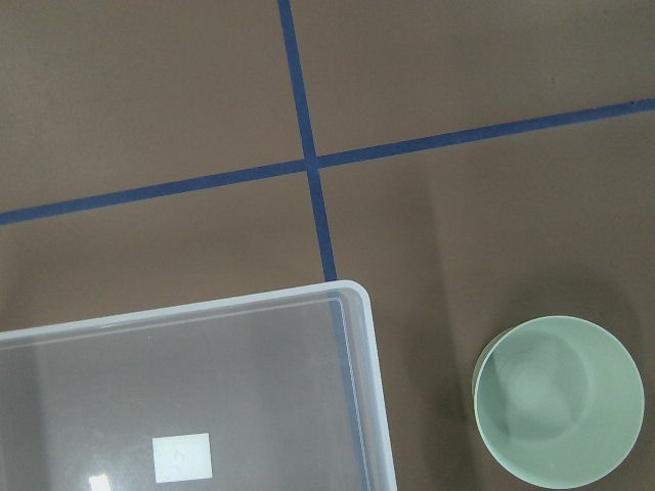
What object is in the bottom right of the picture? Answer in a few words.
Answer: A pale green cup
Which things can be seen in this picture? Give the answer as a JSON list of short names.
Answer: ["green cup", "clear plastic container", "blue lines", "brown surface"]
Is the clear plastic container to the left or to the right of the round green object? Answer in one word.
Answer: Left
Tell me the distance between pixel (x=15, y=107) and the bowl at (x=557, y=411). (Unit: cm)
Answer: 49.7 cm
How far is pixel (x=546, y=309) from where the picture was taken? (Unit: cm)
Answer: 37.6 cm
How far off is the bowl at (x=557, y=411) from whoever took this picture? (Unit: cm)
Answer: 37.2 cm
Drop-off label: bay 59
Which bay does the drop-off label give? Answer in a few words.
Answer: Bay 59
